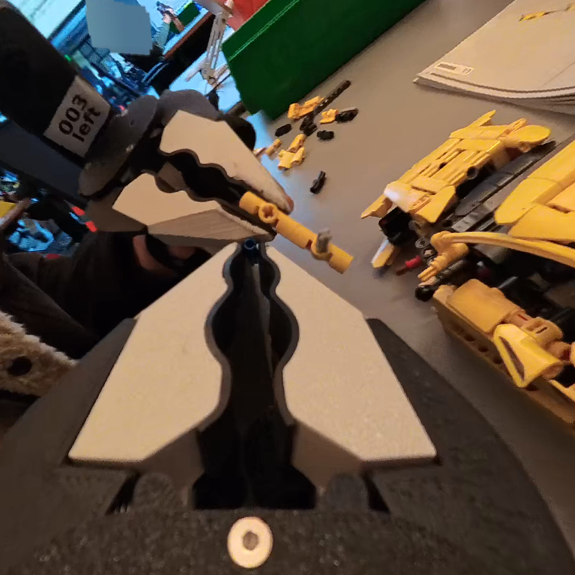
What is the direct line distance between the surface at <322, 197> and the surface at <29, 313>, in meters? 0.271 m
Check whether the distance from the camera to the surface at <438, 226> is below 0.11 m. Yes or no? no
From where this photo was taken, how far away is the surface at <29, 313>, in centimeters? 28.7 cm
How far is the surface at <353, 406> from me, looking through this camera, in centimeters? 7.4 cm
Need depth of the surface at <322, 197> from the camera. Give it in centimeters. 34.6 cm
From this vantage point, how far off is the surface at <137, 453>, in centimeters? 6.2 cm
